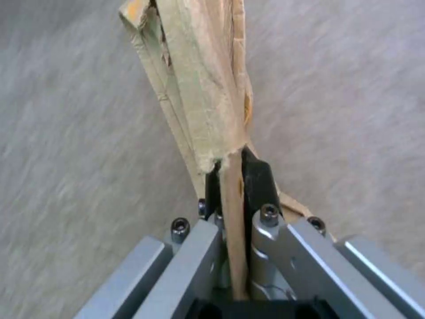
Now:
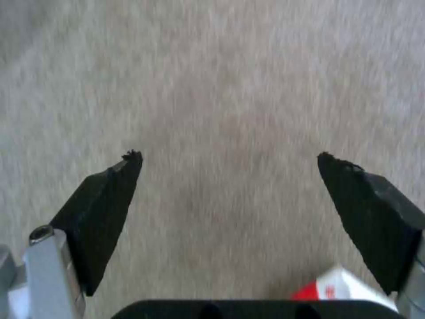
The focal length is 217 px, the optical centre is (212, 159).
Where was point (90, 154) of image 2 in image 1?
[129, 155]
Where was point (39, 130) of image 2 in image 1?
[83, 110]
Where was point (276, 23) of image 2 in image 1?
[338, 98]
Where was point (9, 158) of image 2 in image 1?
[47, 127]
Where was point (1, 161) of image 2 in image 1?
[39, 126]
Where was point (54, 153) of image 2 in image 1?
[92, 139]
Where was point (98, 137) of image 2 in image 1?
[141, 141]
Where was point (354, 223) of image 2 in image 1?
on the gripper
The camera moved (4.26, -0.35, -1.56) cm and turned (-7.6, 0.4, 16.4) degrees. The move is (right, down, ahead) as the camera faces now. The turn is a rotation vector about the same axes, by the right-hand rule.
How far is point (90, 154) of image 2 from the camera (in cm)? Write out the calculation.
Match in image 1: (129, 155)
Lens distortion: small
With the camera's turn undone = (129, 155) rotated by (7.6, -0.4, -16.4) degrees = (125, 150)
Shift in x = 125 - 90 = 35 px
Pixels from centre = 125 - 212 = -87 px
Depth = (focal length · move right - pixels from centre · move ahead) / shift = (217 · 4.26 - (-87) · (-1.56)) / 35 = (924.42 - 135.72) / 35 = 788.7 / 35 = 22.5 cm
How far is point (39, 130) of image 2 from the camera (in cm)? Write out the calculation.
Match in image 1: (83, 110)
Lens distortion: small, but non-square pixels can throw off triangulation
Depth ≈ 22.8 cm
